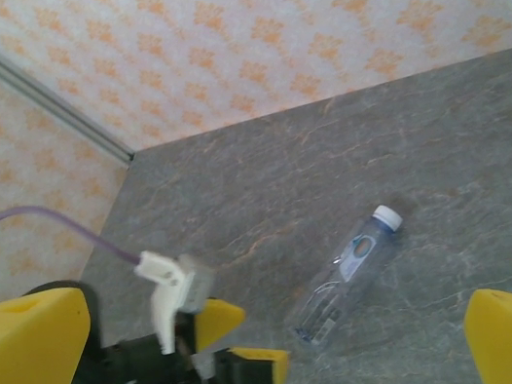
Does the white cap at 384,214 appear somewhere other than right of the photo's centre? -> no
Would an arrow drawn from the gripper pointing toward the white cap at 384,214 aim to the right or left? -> right
